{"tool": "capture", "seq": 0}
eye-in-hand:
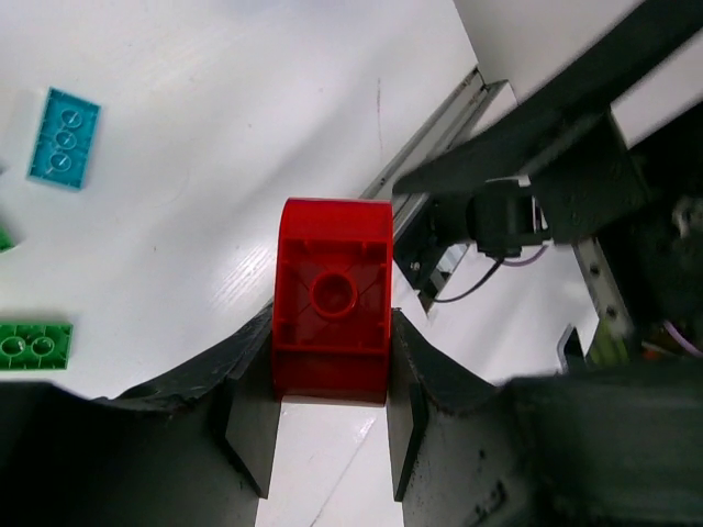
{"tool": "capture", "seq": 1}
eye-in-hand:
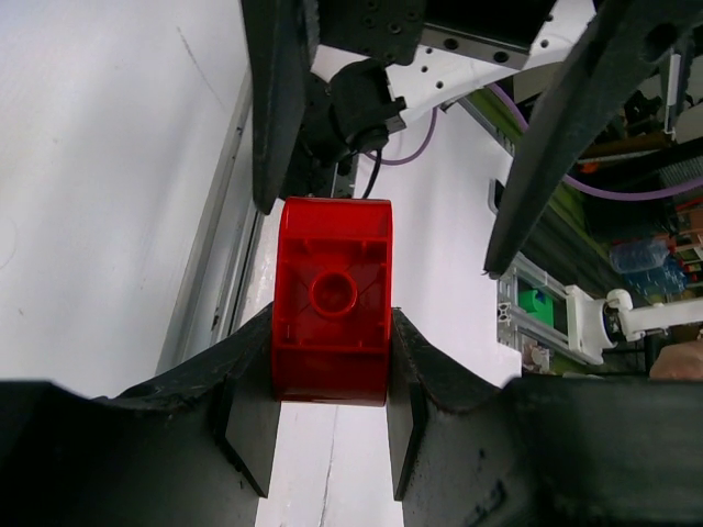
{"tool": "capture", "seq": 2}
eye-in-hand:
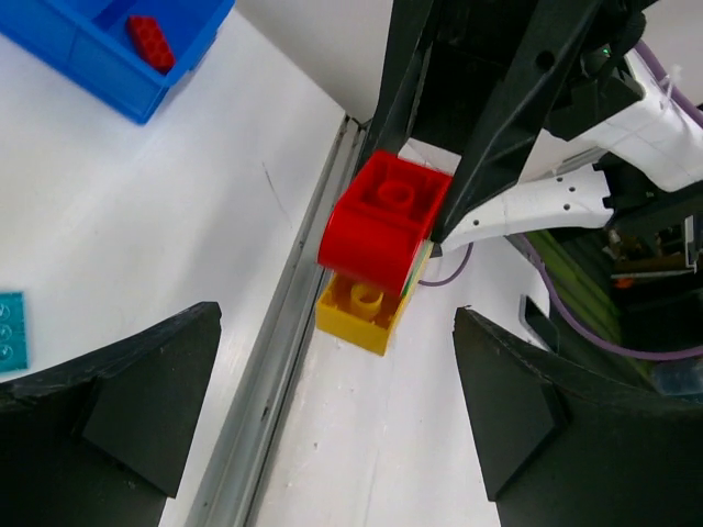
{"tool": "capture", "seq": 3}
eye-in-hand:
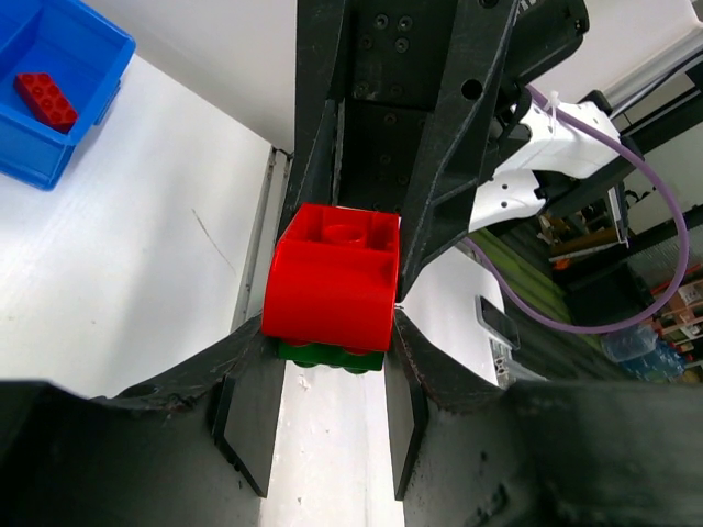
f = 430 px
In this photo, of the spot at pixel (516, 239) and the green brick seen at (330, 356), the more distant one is the spot at pixel (516, 239).
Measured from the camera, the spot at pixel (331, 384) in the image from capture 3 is 56.1 cm away.
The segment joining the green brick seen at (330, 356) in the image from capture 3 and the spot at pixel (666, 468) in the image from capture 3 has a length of 10.5 cm.
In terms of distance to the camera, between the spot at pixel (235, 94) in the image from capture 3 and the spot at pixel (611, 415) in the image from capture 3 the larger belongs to the spot at pixel (235, 94) in the image from capture 3.
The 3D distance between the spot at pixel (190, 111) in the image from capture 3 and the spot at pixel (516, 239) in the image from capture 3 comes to 394.5 cm.
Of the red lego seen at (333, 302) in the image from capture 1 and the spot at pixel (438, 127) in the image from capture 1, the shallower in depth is the red lego seen at (333, 302) in the image from capture 1.
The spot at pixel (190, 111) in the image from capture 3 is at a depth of 62.7 cm.
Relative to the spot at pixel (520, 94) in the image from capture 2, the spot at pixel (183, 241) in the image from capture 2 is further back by 30.7 cm.
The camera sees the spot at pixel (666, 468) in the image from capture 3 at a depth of 3.0 cm.
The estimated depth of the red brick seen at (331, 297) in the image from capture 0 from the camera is 12.1 cm.
